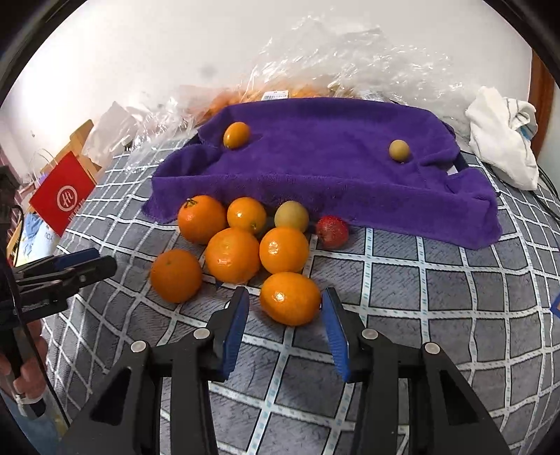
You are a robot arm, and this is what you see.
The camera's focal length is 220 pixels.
Query: Camera distance of the surface at [118, 143] in inches?
Result: 16.4 inches
Query: Give the depth of the surface at [373, 130] relative to the camera. Measure in inches.
Result: 9.9 inches
Query: How far does the surface at [391, 77] lie from the point of view of this shot in inches?
Result: 10.7 inches
Query: Depth estimate for the surface at [411, 263], please. Measure in inches.
Result: 5.5 inches
Query: quick q: the surface at [308, 179] under 3.2 inches from the cam?
Result: No
Query: The surface at [380, 406] and the surface at [279, 131]: which is further from the camera?
Result: The surface at [279, 131]
